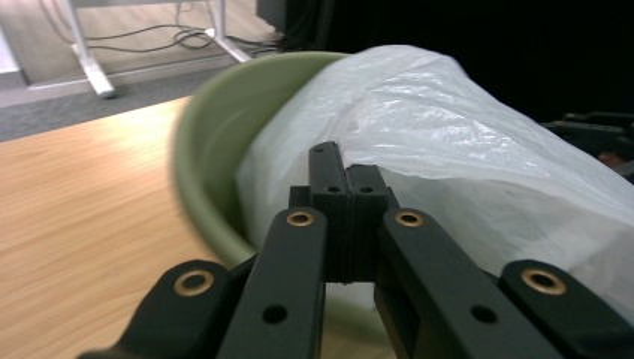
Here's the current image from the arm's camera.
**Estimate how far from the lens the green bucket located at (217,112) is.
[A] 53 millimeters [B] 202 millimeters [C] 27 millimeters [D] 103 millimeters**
B

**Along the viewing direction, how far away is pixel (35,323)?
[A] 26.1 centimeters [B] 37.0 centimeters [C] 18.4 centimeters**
A

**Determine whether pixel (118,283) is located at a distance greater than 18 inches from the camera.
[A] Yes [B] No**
B

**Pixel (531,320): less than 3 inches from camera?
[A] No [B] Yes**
B

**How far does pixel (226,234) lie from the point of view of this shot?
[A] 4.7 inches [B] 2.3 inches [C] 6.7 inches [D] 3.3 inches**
A

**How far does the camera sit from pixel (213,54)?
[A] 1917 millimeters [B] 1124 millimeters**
A

